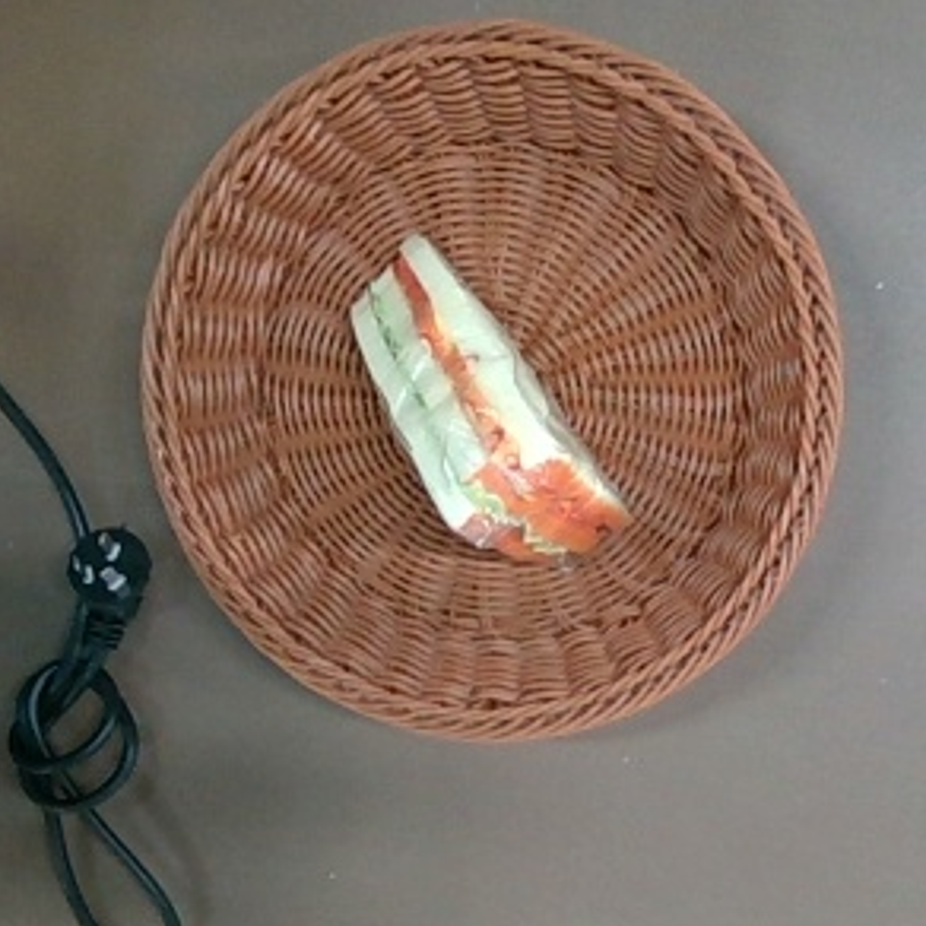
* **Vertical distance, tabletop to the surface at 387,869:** 0 centimeters
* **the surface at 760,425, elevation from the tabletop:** 3 centimeters
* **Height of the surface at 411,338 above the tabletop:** 7 centimeters
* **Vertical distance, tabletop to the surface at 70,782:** 2 centimeters
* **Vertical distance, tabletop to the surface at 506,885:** 0 centimeters
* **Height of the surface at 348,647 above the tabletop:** 4 centimeters
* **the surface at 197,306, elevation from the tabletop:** 4 centimeters
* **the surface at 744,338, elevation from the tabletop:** 2 centimeters
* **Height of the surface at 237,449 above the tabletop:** 3 centimeters
